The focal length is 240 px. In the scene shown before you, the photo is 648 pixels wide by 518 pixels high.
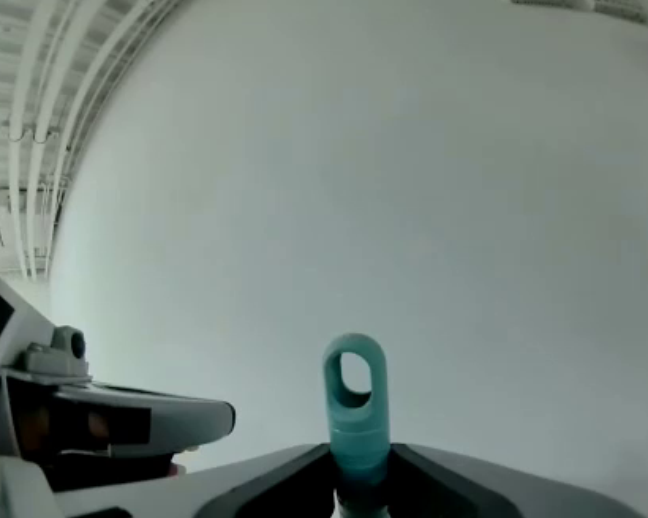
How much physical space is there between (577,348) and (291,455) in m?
0.231

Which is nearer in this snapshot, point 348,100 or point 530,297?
point 530,297

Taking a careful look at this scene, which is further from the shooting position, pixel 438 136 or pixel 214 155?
pixel 214 155

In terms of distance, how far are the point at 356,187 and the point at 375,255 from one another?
0.243 ft

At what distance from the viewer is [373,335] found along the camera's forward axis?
218 millimetres

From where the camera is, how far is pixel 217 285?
0.346 m

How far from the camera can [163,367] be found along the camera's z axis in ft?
1.410

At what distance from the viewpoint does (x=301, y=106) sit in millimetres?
301

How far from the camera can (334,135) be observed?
269mm

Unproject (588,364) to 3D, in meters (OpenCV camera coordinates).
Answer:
(0.222, 0.075, 0.112)

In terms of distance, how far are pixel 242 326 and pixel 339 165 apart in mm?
233

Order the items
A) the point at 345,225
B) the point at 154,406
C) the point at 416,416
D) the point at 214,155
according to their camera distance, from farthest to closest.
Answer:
the point at 214,155 > the point at 345,225 > the point at 416,416 > the point at 154,406

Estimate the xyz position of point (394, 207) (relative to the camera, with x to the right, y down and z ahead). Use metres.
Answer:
(0.065, -0.050, 0.223)

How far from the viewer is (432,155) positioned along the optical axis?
0.210m

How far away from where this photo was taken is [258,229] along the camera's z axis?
0.312 meters

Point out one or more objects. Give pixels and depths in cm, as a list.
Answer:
- teal plastic mop (357,425): 7.8 cm

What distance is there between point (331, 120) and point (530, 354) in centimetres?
31.6

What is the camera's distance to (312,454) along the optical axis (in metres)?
0.075
